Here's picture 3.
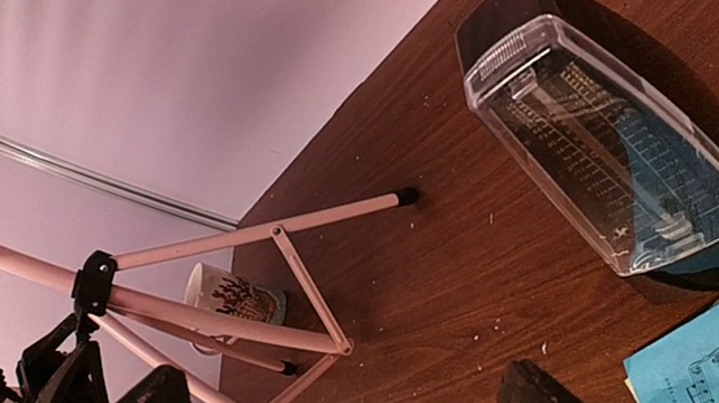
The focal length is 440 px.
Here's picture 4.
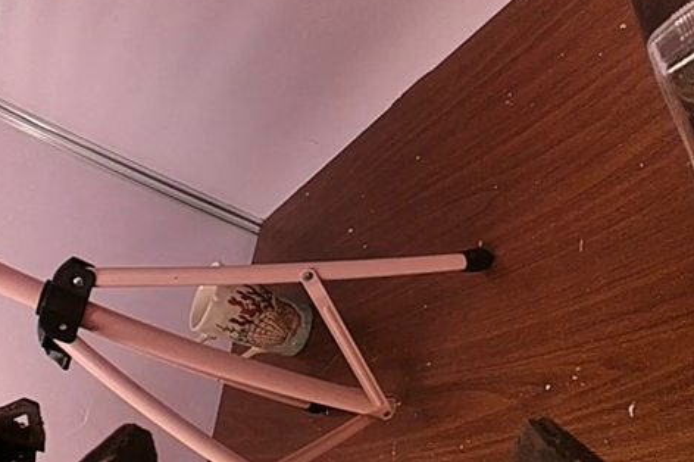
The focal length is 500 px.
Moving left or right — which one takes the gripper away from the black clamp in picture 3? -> right
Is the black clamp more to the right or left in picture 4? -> left
